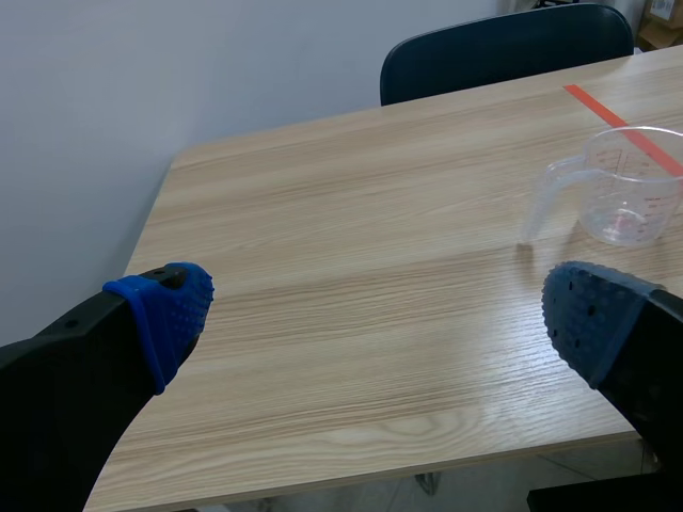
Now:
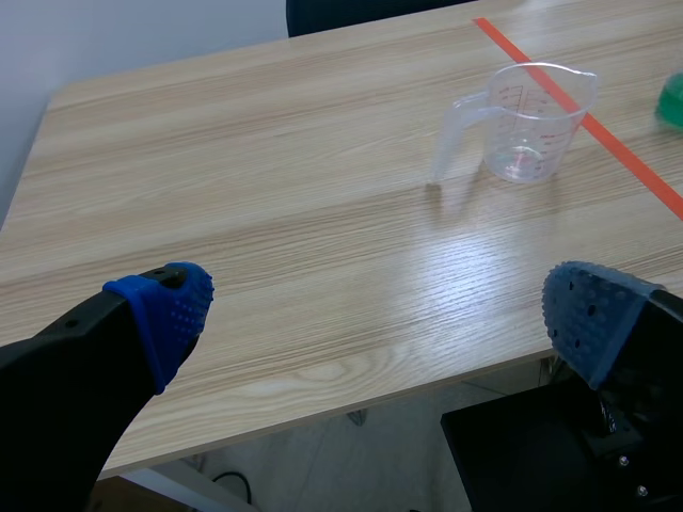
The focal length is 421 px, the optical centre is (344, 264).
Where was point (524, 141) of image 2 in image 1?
[624, 203]
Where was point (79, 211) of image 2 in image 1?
[190, 256]
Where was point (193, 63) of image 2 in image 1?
[294, 129]
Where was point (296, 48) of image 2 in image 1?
[387, 115]
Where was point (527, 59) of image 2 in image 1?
[624, 123]
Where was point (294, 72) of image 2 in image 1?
[385, 136]
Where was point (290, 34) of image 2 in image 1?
[383, 103]
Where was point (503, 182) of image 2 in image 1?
[601, 245]
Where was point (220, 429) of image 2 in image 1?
[306, 472]
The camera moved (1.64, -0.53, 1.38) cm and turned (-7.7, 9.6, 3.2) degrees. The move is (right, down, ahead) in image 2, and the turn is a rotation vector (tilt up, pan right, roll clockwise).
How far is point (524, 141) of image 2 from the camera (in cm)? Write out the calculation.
Same point in image 1: (624, 203)
Lens distortion: small
With the camera's turn undone = (624, 203) rotated by (7.7, -9.6, -3.2) degrees = (533, 139)
Disparity in x = 533 - 524 = 9 px, too small to triangulate
Estimated depth ≈ 37.4 cm
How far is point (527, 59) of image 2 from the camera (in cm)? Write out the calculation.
Same point in image 1: (624, 123)
Lens distortion: small
With the camera's turn undone = (624, 123) rotated by (7.7, -9.6, -3.2) degrees = (534, 60)
Disparity in x = 534 - 527 = 7 px, too small to triangulate
Estimated depth ≈ 56.6 cm
